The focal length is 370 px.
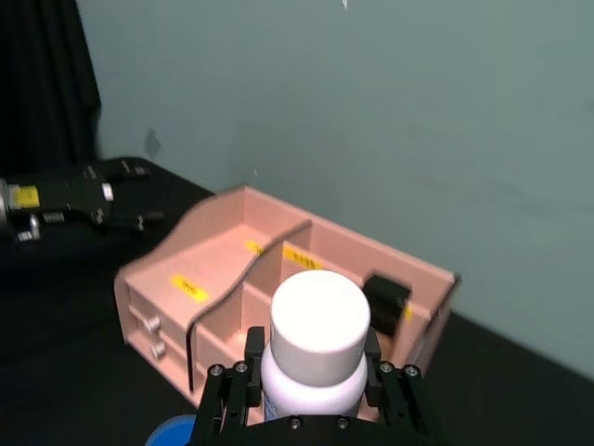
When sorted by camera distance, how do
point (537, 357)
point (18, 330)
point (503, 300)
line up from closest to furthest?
1. point (18, 330)
2. point (537, 357)
3. point (503, 300)

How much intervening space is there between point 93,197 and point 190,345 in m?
0.211

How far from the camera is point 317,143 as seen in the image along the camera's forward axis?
1.898 feet

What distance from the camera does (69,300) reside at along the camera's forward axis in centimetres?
45.0

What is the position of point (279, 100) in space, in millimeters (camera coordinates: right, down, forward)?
(-24, -201, 599)

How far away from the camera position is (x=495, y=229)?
45.1 centimetres

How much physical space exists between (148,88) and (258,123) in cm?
34.4

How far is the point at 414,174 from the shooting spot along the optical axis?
49.5 centimetres

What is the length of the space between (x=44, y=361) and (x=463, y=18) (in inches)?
22.75

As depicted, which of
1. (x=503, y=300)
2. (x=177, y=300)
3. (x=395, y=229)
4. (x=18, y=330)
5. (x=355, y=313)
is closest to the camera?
(x=355, y=313)

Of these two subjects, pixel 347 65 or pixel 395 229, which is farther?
pixel 395 229

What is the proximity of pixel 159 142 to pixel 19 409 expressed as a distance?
648 millimetres

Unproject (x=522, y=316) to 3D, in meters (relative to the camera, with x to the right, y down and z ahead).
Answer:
(0.291, 0.119, 0.462)

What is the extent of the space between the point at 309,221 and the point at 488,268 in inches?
9.80

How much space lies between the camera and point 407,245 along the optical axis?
21.04 inches

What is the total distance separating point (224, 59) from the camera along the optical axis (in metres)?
0.647

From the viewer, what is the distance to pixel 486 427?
1.154 feet

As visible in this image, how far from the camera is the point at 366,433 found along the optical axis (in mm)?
99

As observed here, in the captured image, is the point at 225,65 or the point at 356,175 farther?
the point at 225,65

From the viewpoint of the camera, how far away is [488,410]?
0.368 meters

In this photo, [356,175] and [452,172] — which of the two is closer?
[452,172]

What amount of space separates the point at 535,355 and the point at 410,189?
0.255m

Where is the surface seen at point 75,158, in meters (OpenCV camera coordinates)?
(-0.596, -0.177, 0.988)
